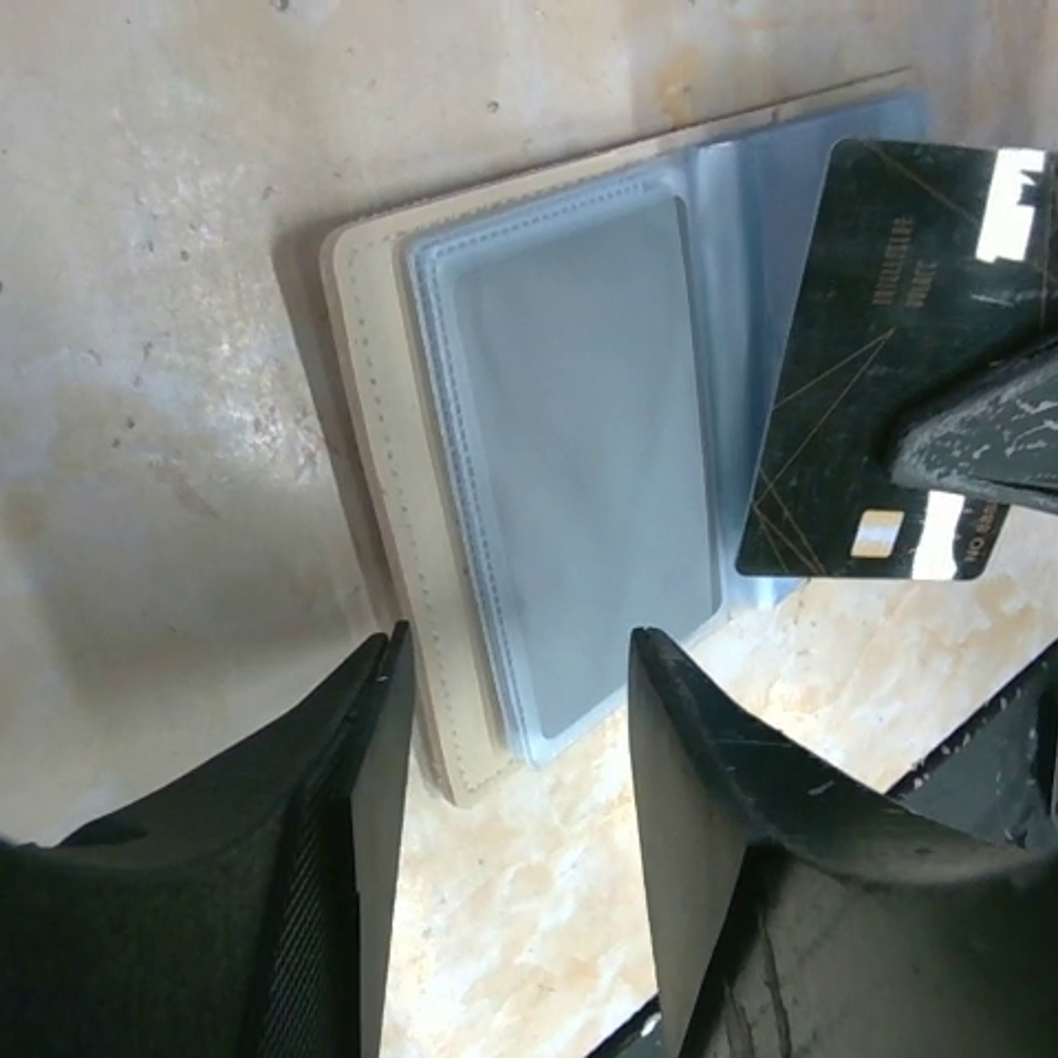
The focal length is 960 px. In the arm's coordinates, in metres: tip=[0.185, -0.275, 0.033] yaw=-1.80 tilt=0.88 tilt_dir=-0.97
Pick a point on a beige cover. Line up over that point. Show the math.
Beige cover: pixel (362, 252)
Spot straight below the gripper: (463, 627)
Error right in the picture ~ -0.018 m
Error up in the picture ~ 0.060 m
Picture right, in the arm's axes = (cos(yaw), sin(yaw)) = (cos(-1.80), sin(-1.80)) = (-0.227, -0.974)
Picture up, in the arm's axes = (-sin(yaw), cos(yaw)) = (0.974, -0.227)
Move = error right * picture right + error up * picture up = -0.018 * (-0.227, -0.974) + 0.060 * (0.974, -0.227) = (0.063, 0.004) m
Goal = tip + move = (0.185, -0.275) + (0.063, 0.004) = (0.248, -0.271) m
Distance to move = sqrt(0.063**2 + 0.004**2) = 0.063 m
Lined up before moving (within 0.02 m)? 0.063 >= 0.02, so no
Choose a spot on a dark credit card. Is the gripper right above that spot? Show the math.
Dark credit card: pixel (966, 236)
Spot straight below the gripper: (463, 627)
Error right in the picture ~ 0.072 m
Error up in the picture ~ 0.064 m
Picture right, in the arm's axes = (cos(yaw), sin(yaw)) = (cos(-1.80), sin(-1.80)) = (-0.227, -0.974)
Picture up, in the arm's axes = (-sin(yaw), cos(yaw)) = (0.974, -0.227)
Move = error right * picture right + error up * picture up = 0.072 * (-0.227, -0.974) + 0.064 * (0.974, -0.227) = (0.046, -0.085) m
Goal = tip + move = (0.185, -0.275) + (0.046, -0.085) = (0.231, -0.360) m
Distance to move = sqrt(0.046**2 + (-0.085)**2) = 0.097 m
Lined up (within 0.02 m)? 0.097 >= 0.02, so no
